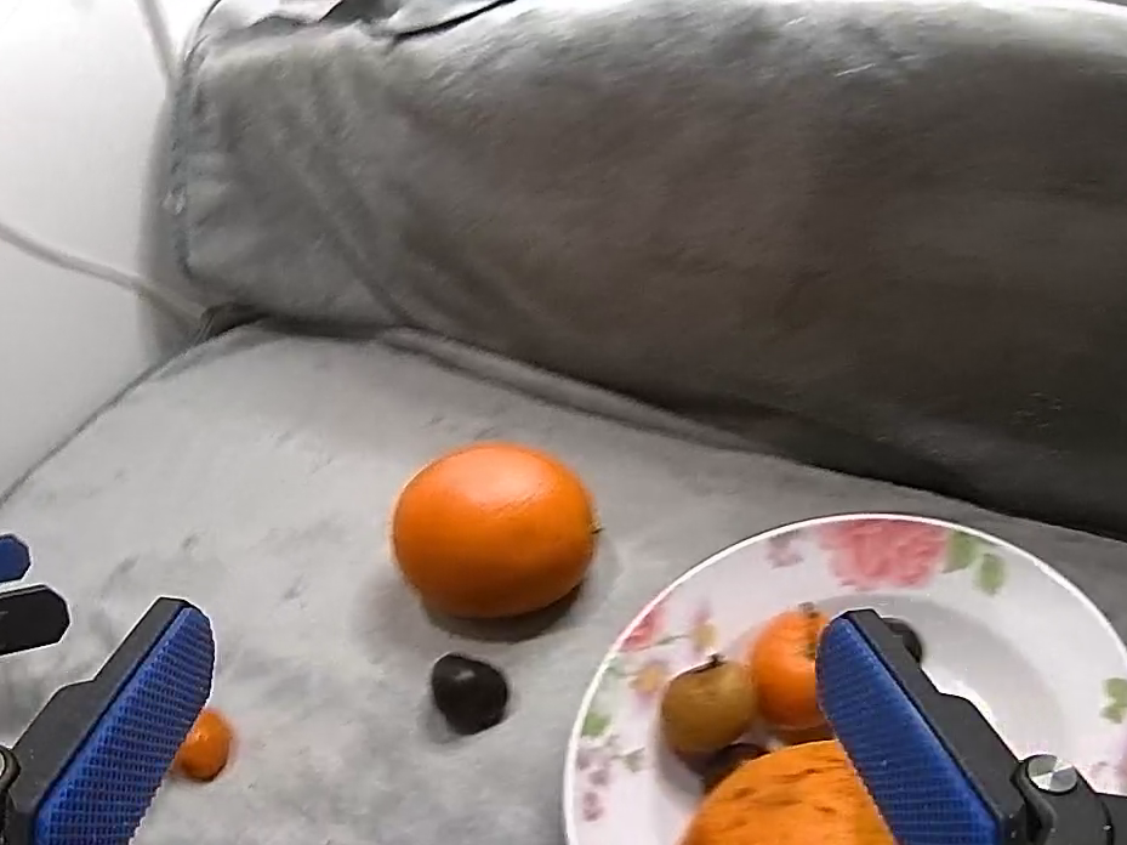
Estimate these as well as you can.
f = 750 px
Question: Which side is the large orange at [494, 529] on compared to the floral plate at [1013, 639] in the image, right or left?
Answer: left

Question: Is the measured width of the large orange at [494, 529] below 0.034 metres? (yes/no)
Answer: no

